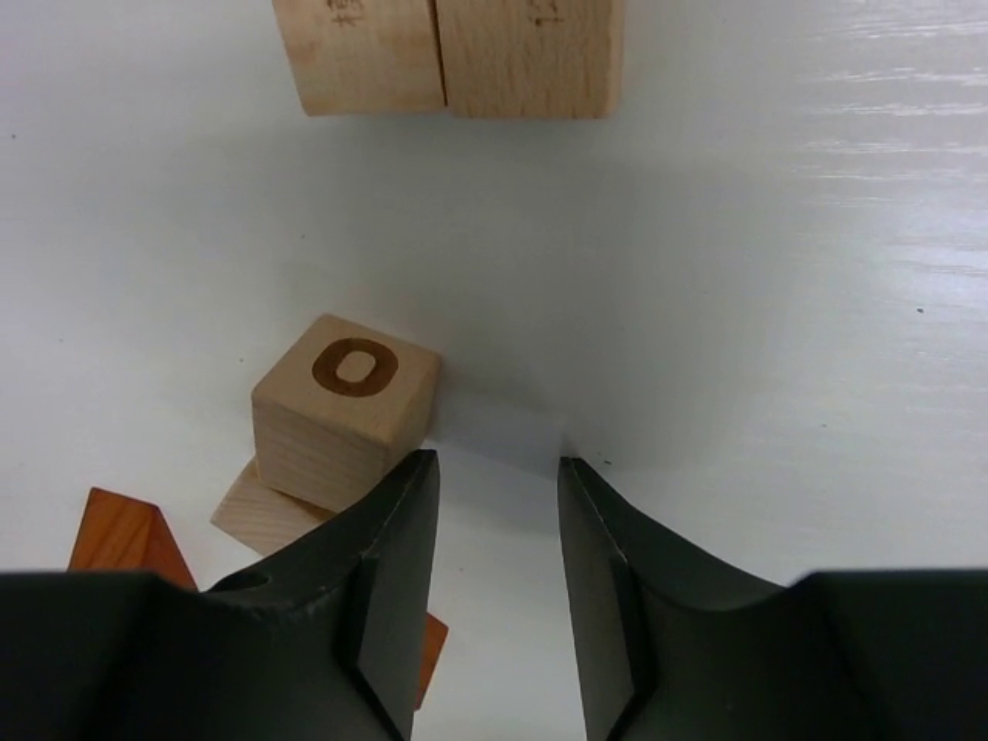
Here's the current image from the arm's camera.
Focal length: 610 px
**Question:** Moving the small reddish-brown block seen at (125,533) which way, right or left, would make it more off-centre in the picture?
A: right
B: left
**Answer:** B

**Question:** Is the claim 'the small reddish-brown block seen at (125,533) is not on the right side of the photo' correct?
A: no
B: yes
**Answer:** B

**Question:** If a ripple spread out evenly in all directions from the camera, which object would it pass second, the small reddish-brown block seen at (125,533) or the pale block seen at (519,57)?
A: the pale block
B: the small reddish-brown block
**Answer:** B

